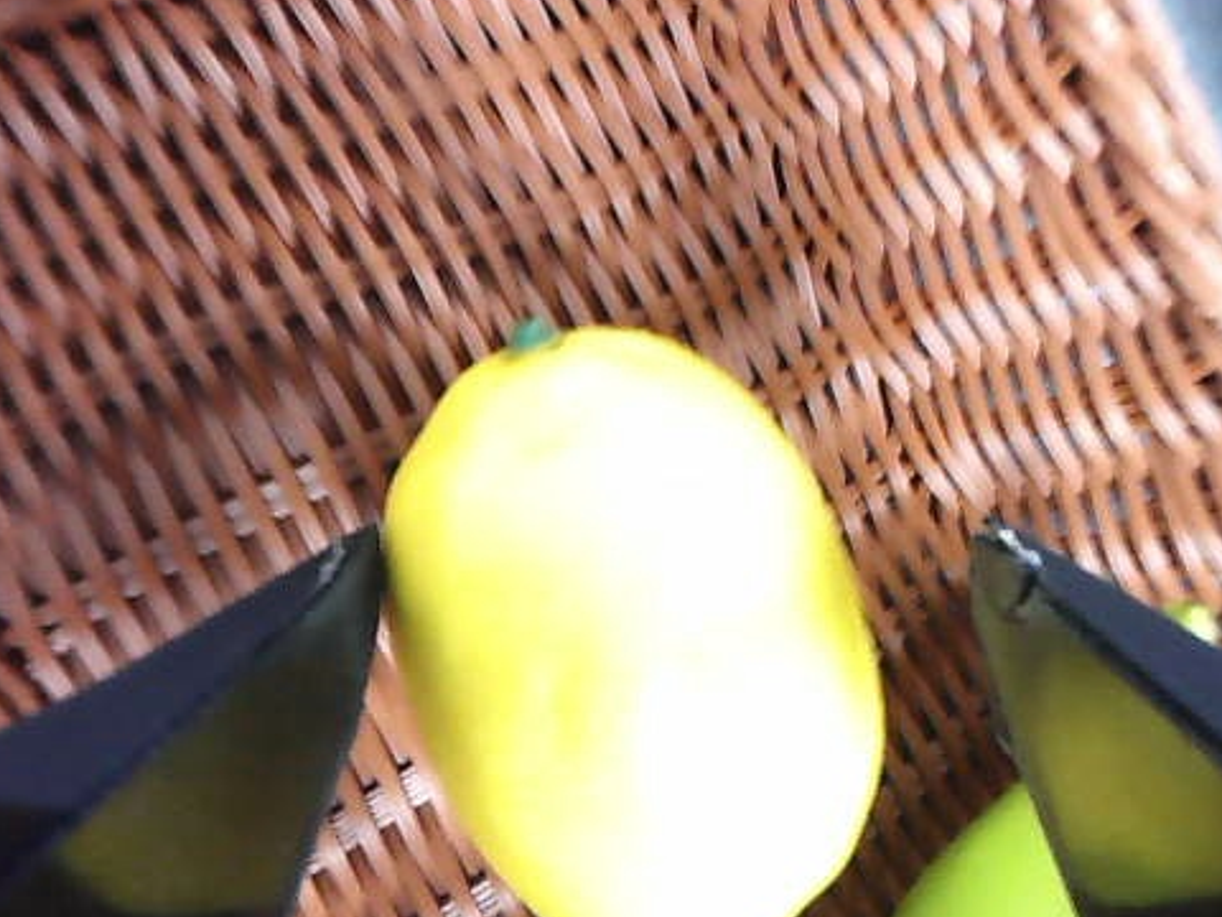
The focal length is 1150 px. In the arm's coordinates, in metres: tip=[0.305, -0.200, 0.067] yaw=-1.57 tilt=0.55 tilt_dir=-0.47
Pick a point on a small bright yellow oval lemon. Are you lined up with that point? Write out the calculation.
Small bright yellow oval lemon: pixel (625, 635)
Going straight down, the gripper lands at: (680, 561)
Error right in the image ≈ -0.008 m
Error up in the image ≈ -0.007 m
Image right, in the arm's axes = (cos(yaw), sin(yaw)) = (cos(-1.57), sin(-1.57)) = (0.001, -1.000)
Image up, in the arm's axes = (-sin(yaw), cos(yaw)) = (1.000, 0.001)
Move = error right × image right + error up × image up = -0.008 × (0.001, -1.000) + (-0.007) × (1.000, 0.001) = (-0.007, 0.008) m
Target = tip + move = (0.305, -0.200) + (-0.007, 0.008) = (0.298, -0.192) m
Distance to move = √((-0.007)² + 0.008²) = 0.011 m
Lined up (within 0.02 m)? 0.011 < 0.02, so yes
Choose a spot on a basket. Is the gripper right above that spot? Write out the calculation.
Basket: pixel (614, 49)
Going straight down, the gripper lands at: (680, 561)
Error right in the image ≈ 0.001 m
Error up in the image ≈ 0.077 m
Image right, in the arm's axes = (cos(yaw), sin(yaw)) = (cos(-1.57), sin(-1.57)) = (0.001, -1.000)
Image up, in the arm's axes = (-sin(yaw), cos(yaw)) = (1.000, 0.001)
Move = error right × image right + error up × image up = 0.001 × (0.001, -1.000) + 0.077 × (1.000, 0.001) = (0.077, -0.001) m
Target = tip + move = (0.305, -0.200) + (0.077, -0.001) = (0.382, -0.201) m
Distance to move = √(0.077² + (-0.001)²) = 0.077 m
Lined up (within 0.02 m)? 0.077 ≥ 0.02, so no
